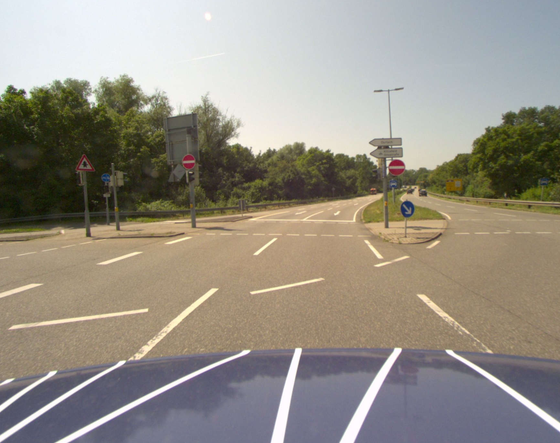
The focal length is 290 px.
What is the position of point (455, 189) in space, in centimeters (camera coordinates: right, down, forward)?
(3270, -595, 5217)

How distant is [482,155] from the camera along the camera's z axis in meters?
32.8

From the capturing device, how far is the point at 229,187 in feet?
143

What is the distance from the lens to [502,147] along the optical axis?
3032cm

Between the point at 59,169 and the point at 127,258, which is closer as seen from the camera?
the point at 127,258

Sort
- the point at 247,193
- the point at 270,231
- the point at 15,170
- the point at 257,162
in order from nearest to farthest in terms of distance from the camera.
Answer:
the point at 270,231
the point at 15,170
the point at 247,193
the point at 257,162

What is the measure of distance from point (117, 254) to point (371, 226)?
1167 cm

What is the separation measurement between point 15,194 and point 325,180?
61102 millimetres

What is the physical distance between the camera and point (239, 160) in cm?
4875

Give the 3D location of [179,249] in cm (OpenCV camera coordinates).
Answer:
(-322, 88, 994)

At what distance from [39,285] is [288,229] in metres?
9.86

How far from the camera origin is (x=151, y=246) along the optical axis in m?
10.6

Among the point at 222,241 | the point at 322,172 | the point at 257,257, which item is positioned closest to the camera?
the point at 257,257

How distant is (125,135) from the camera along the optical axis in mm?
30111

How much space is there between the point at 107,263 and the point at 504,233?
13687 millimetres

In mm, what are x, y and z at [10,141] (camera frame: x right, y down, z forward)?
(-21737, -6583, 25021)

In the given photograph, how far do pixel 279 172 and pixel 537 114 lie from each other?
4910 cm

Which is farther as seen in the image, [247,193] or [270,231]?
[247,193]

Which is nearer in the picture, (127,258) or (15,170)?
(127,258)

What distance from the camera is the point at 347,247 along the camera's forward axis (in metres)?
9.63

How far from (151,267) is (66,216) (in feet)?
74.1

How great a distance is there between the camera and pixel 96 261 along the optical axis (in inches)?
331

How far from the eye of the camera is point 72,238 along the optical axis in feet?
47.4
